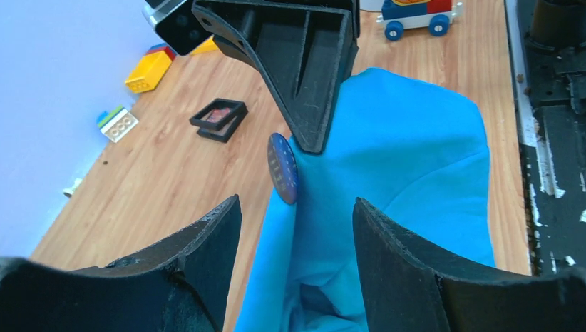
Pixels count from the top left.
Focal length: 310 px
What's the depth of the surface at column 210, row 64 in this frame (centimeters)? Answer in JSON. -> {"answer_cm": 66.2}
If I'm looking through this camera, how far away is the surface at column 580, row 254 (centimeters)? Answer in JSON. -> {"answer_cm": 24.2}
Pick the farther one: the surface at column 433, row 175 or the surface at column 569, row 273. Answer in JSON. -> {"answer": "surface at column 433, row 175"}
Depth check: which is nearer the camera, the surface at column 54, row 28 or the surface at column 547, row 208? Answer in JSON. -> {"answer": "surface at column 547, row 208"}
the surface at column 520, row 78 further than 90 cm from cam
Answer in JSON. -> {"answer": false}
How far apart, point to point, are the surface at column 210, row 64 and the surface at column 569, row 273 (centimeters)? Answer in JSON. -> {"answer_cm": 69.9}
Find the distance between the surface at column 433, row 175 and the surface at column 547, row 208. [centimeters] Answer in JSON. -> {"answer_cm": 15.2}
